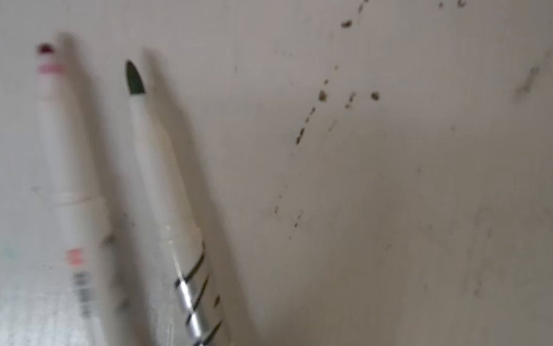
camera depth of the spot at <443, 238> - 10.1cm
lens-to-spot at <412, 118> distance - 9.8cm
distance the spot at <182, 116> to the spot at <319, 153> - 3.3cm
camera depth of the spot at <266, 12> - 9.4cm
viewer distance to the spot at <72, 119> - 9.2cm
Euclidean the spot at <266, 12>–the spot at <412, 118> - 4.1cm
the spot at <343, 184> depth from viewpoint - 9.8cm
